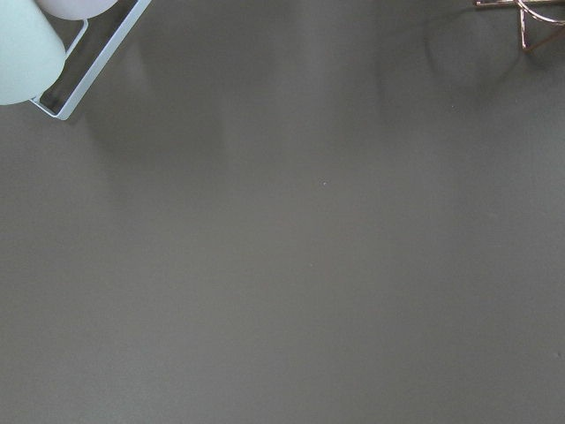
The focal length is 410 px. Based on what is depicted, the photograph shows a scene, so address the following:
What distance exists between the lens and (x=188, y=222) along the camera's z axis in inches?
14.43

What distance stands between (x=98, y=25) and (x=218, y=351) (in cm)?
30.9

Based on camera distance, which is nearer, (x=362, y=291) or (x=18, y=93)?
(x=18, y=93)

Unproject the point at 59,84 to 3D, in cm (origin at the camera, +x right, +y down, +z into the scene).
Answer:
(-19.7, -11.5, 36.1)

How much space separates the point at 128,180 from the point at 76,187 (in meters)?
0.048

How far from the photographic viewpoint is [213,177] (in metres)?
0.365

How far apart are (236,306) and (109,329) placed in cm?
11.6

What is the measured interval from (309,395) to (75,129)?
0.317 m

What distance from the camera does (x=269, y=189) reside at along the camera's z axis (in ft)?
1.194

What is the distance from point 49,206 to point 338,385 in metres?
0.305

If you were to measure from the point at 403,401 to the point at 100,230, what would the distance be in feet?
1.019

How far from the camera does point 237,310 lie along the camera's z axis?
0.367 m

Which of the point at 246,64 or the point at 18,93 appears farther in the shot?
the point at 246,64

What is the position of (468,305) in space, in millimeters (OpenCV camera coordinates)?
(164, 80, 362)

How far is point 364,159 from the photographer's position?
0.361 m

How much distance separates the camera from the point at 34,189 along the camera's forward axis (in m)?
0.369

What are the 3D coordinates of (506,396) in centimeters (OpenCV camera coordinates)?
(19.8, 16.1, 36.3)

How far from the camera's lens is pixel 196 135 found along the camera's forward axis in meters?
0.364

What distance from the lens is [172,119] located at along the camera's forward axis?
36.5cm

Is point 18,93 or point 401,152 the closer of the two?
point 18,93

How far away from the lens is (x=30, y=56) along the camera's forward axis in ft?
0.861
